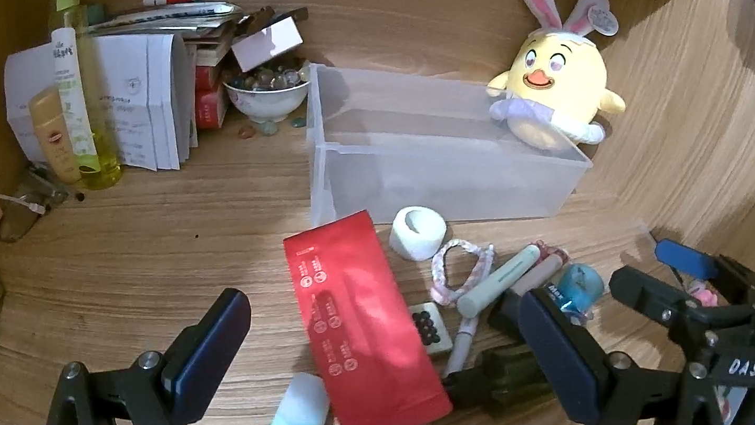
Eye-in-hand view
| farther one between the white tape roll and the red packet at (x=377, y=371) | The white tape roll. |
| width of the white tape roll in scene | 37 millimetres. |
